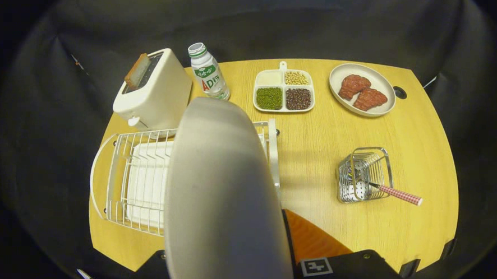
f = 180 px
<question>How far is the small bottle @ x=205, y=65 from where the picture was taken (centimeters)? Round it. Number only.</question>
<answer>33</answer>
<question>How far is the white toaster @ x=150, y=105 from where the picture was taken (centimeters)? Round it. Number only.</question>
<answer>30</answer>
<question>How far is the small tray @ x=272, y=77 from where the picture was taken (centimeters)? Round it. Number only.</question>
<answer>49</answer>
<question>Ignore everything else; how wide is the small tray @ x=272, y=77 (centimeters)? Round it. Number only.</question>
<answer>16</answer>
